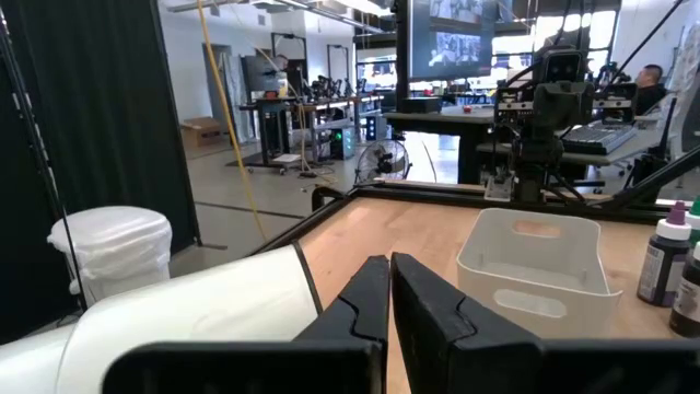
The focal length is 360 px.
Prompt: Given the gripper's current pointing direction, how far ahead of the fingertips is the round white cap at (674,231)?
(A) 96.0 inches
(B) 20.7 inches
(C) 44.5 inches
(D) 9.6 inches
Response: D

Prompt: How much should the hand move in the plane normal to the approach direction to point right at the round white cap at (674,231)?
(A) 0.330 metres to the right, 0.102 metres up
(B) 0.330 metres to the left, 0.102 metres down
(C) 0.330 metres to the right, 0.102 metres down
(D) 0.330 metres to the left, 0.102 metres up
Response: C

